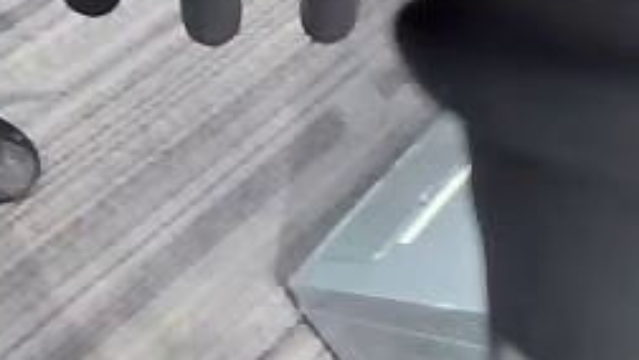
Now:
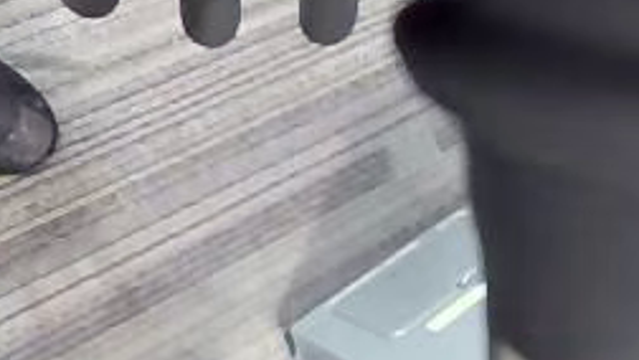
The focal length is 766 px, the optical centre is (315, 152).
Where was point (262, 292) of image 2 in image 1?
[256, 259]
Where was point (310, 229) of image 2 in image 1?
[286, 193]
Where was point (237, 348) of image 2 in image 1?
[246, 312]
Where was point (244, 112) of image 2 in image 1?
[202, 104]
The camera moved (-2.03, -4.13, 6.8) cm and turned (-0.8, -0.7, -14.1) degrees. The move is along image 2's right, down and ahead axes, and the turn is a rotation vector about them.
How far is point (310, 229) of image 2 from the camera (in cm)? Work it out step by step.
Same point in image 1: (286, 193)
Lens distortion: small
Corrected for the turn = (286, 193) rotated by (0.8, 0.7, 14.1) degrees = (287, 175)
Disparity in y = 175 - 229 = -54 px
Pixels from centre = 175 - 152 = 23 px
Depth = (focal length · move down - pixels from centre · move ahead) / disparity = (766 · (-4.13) - 23 · 6.8) / (-54) = (-3163.58 - 156.4) / (-54) = -3319.98 / (-54) = 61.5 cm
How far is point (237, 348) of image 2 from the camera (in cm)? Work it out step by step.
Same point in image 1: (246, 312)
Lens distortion: small
Corrected for the turn = (246, 312) rotated by (0.8, 0.7, 14.1) degrees = (220, 280)
Disparity in y = 280 - 348 = -68 px
Pixels from centre = 280 - 152 = 128 px
Depth = (focal length · move down - pixels from centre · move ahead) / disparity = (766 · (-4.13) - 128 · 6.8) / (-68) = (-3163.58 - 870.4) / (-68) = -4033.98 / (-68) = 59.3 cm
